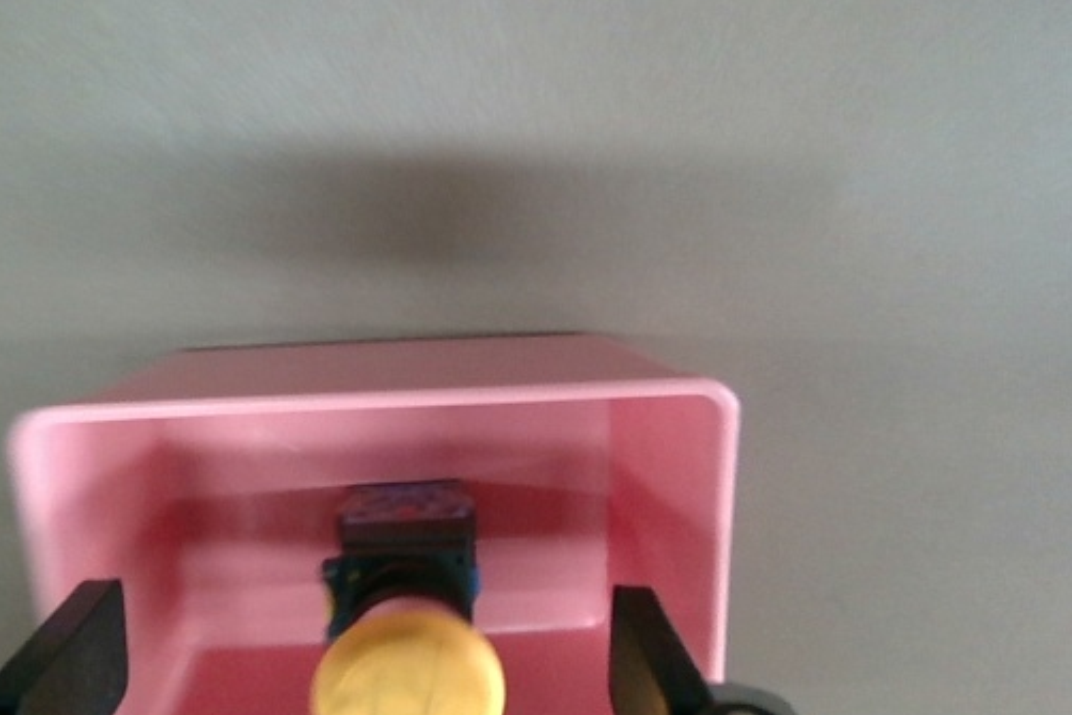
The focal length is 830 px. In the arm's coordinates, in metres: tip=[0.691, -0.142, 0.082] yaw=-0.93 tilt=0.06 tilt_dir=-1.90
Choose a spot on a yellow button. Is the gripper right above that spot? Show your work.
Yellow button: pixel (406, 694)
Where the gripper would land: (381, 461)
Offset right in the image ~ 0.005 m
Offset up in the image ~ -0.018 m
Image right, in the arm's axes = (cos(yaw), sin(yaw)) = (cos(-0.93), sin(-0.93)) = (0.598, -0.802)
Image up, in the arm's axes = (-sin(yaw), cos(yaw)) = (0.802, 0.598)
Move = offset right * image right + offset up * image up = 0.005 * (0.598, -0.802) + (-0.018) * (0.802, 0.598) = (-0.011, -0.015) m
Target = tip + move = (0.691, -0.142) + (-0.011, -0.015) = (0.680, -0.157) m
Distance to move = sqrt((-0.011)**2 + (-0.015)**2) = 0.019 m
Lined up (within 0.02 m)? 0.019 < 0.02, so yes
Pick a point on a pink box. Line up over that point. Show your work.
Pink box: pixel (385, 400)
Where the gripper would land: (381, 461)
Offset right in the image ~ 0.003 m
Offset up in the image ~ 0.038 m
Image right, in the arm's axes = (cos(yaw), sin(yaw)) = (cos(-0.93), sin(-0.93)) = (0.598, -0.802)
Image up, in the arm's axes = (-sin(yaw), cos(yaw)) = (0.802, 0.598)
Move = offset right * image right + offset up * image up = 0.003 * (0.598, -0.802) + 0.038 * (0.802, 0.598) = (0.032, 0.020) m
Target = tip + move = (0.691, -0.142) + (0.032, 0.020) = (0.723, -0.122) m
Distance to move = sqrt(0.032**2 + 0.020**2) = 0.038 m
Lined up to begin with (within 0.02 m)? 0.038 >= 0.02, so no
